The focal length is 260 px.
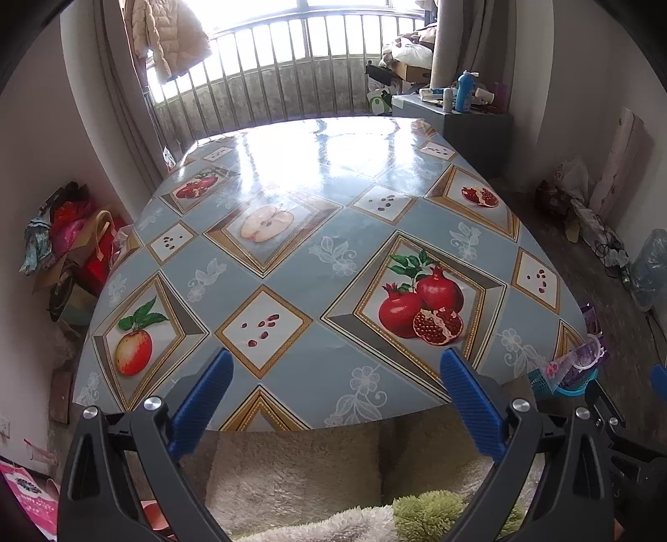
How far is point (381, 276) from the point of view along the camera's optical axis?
24.1cm

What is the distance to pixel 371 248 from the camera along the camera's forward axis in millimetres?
265

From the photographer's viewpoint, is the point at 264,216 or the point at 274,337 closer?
the point at 274,337

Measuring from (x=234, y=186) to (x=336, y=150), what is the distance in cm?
18.9

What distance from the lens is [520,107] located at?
853mm

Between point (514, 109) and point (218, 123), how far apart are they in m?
2.377

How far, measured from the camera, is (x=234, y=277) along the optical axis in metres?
0.258

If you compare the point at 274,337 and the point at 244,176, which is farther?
the point at 244,176

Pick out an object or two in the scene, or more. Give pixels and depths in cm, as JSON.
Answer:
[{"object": "table", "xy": [292, 259], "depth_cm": 26.6}]

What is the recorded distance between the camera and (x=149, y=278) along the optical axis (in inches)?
10.46

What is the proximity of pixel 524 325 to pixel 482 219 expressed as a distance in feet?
0.496

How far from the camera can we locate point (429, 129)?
0.473 meters

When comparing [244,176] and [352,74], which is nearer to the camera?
[244,176]

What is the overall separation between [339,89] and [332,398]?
2.457 metres

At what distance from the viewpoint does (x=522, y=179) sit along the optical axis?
3.509ft

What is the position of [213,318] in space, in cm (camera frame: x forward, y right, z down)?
(22.8, -11.7, 3.7)

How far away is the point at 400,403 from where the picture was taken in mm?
168

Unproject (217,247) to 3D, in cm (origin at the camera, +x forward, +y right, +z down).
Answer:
(29.1, -14.4, -4.1)
